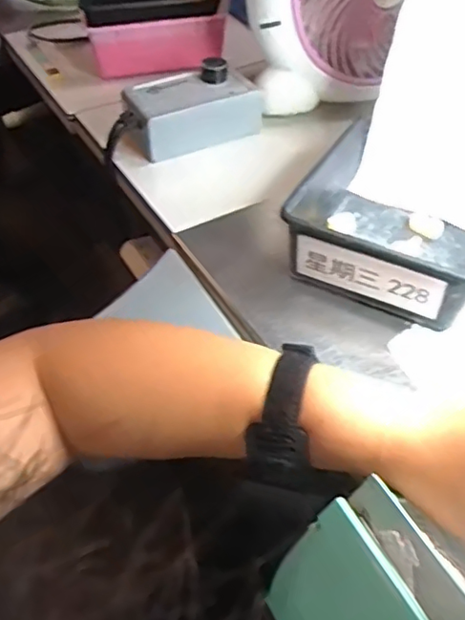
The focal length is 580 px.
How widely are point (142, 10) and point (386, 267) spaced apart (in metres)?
0.460

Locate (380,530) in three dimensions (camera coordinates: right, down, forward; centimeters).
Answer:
(7.0, 10.5, 27.3)

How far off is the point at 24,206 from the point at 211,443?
696mm

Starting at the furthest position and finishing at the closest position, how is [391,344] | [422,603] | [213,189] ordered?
[213,189] > [391,344] > [422,603]

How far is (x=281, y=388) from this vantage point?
0.343m

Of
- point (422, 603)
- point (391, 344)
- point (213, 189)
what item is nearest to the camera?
point (422, 603)

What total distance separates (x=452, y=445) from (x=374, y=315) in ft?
0.578

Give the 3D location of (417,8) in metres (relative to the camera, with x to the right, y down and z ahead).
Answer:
(0.150, -0.245, 0.491)

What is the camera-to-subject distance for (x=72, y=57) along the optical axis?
0.796 meters

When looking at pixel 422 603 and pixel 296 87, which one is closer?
pixel 422 603

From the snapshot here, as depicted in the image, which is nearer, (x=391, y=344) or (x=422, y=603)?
(x=422, y=603)

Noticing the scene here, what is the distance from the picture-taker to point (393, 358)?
429mm

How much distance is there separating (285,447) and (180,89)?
0.435 m

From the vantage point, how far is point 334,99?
676 mm

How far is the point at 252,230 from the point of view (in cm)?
54.3

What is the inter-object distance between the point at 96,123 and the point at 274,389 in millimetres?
490

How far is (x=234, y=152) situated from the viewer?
0.630 meters

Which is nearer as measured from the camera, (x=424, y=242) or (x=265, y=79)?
(x=424, y=242)

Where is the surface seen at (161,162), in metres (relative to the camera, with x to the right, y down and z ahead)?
(-0.074, -0.153, 0.612)

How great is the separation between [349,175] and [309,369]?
0.278 m

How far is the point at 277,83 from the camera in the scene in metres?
0.649

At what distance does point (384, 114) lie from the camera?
543 millimetres

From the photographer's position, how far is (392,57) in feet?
1.696
